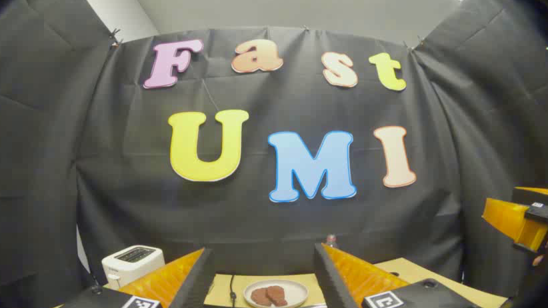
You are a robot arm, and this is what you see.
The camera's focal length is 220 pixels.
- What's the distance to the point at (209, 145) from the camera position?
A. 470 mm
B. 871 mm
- B. 871 mm
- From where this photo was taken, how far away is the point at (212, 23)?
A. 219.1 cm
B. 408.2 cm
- A. 219.1 cm
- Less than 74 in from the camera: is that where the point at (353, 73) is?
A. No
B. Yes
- B. Yes
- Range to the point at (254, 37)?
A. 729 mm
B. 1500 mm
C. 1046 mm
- C. 1046 mm
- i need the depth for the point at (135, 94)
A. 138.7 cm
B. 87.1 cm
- B. 87.1 cm
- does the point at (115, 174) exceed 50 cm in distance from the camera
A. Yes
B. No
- A. Yes
